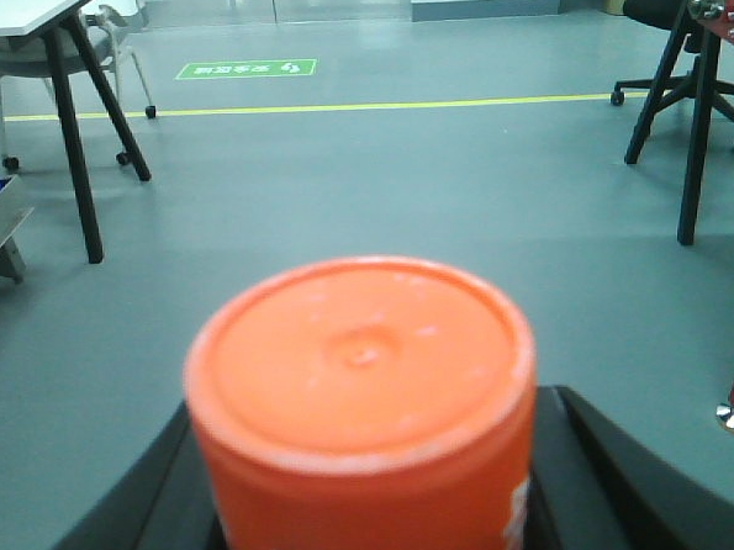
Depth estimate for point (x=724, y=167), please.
about 2.17 m

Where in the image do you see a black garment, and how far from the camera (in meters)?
This image doesn't seem to have a black garment in it.

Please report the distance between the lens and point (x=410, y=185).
about 2.20 m

